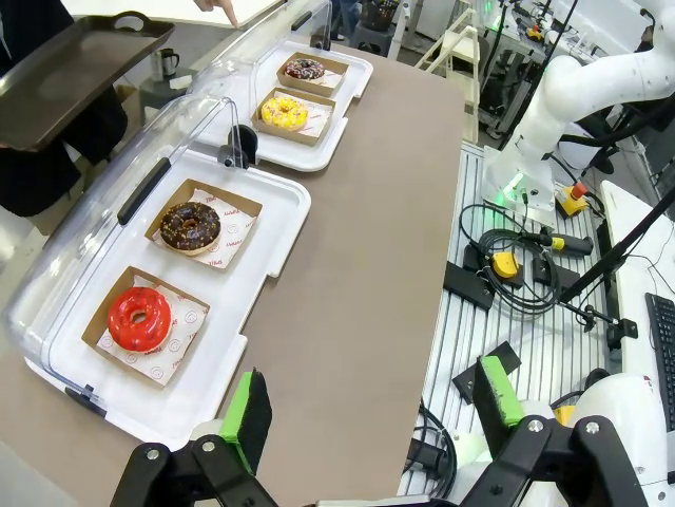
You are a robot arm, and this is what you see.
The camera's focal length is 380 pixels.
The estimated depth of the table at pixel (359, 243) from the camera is 62.3 cm.
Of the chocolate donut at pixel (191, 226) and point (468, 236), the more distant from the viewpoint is point (468, 236).
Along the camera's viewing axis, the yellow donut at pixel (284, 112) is 73.1 cm out.
